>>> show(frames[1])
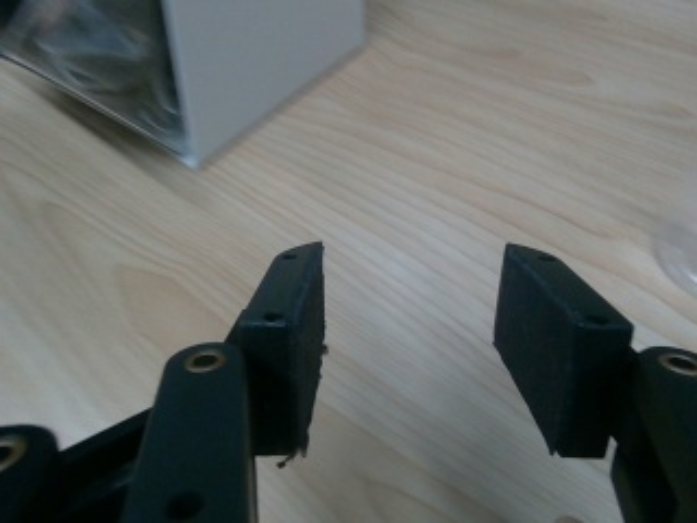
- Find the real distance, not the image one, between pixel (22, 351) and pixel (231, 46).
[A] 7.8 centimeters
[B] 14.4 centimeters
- B
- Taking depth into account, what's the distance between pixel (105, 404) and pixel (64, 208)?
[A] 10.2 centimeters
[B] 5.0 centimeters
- A
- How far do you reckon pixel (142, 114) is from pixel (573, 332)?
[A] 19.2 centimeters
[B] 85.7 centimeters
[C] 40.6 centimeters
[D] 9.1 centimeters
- A
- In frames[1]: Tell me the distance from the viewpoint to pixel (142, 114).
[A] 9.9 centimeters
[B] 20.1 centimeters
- B
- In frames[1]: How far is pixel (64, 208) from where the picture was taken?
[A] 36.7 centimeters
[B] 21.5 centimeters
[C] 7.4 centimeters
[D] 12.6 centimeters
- B
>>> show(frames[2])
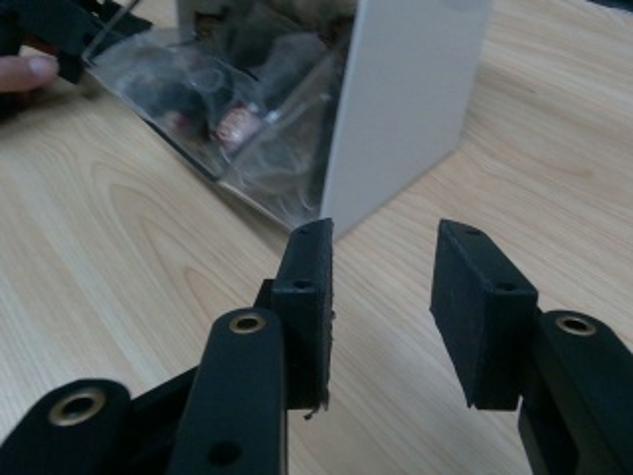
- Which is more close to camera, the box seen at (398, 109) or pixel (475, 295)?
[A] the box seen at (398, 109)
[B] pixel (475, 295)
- B
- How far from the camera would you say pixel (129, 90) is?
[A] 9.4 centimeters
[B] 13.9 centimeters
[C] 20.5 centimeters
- C
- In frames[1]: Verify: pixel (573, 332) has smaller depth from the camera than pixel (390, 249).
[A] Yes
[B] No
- A
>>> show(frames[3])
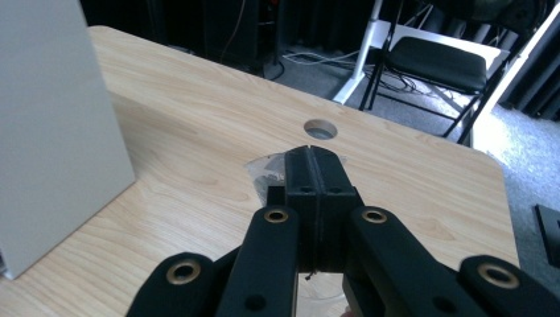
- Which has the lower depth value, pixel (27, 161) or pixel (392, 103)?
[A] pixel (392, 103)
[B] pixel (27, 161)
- B
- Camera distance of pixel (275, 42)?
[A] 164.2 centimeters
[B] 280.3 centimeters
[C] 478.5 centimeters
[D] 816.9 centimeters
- A
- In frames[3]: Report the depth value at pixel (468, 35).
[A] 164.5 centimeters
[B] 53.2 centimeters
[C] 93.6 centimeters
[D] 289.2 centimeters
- A
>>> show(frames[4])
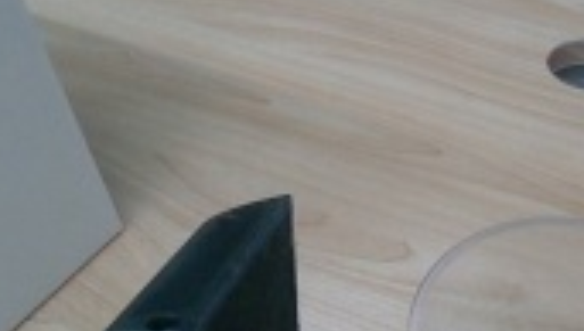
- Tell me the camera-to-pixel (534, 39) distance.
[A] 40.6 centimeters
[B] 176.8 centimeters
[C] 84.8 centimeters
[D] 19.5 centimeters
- A
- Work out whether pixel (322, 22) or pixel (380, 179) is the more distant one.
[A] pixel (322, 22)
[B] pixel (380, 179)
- A
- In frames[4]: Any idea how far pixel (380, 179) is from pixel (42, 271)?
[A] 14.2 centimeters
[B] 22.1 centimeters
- A
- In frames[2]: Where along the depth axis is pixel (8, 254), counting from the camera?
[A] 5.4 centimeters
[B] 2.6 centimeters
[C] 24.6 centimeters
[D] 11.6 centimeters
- C
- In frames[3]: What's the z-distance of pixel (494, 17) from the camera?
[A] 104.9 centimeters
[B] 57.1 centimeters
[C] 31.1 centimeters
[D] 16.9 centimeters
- A
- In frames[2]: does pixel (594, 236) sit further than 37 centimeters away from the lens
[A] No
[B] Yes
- A
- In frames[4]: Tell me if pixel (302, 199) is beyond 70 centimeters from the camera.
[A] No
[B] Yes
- A
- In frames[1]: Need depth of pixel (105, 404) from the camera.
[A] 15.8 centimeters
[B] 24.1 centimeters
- A
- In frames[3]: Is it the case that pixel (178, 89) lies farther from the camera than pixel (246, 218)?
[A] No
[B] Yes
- B
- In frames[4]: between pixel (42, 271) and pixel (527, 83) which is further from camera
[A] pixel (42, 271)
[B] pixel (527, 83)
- B
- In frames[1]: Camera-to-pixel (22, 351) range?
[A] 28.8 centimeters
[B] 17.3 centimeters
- B
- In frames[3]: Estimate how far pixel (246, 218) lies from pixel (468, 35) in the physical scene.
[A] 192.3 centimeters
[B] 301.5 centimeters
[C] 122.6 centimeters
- A
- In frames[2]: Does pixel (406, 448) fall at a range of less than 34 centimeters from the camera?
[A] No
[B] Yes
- B
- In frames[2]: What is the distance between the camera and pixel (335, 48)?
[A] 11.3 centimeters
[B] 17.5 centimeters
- B
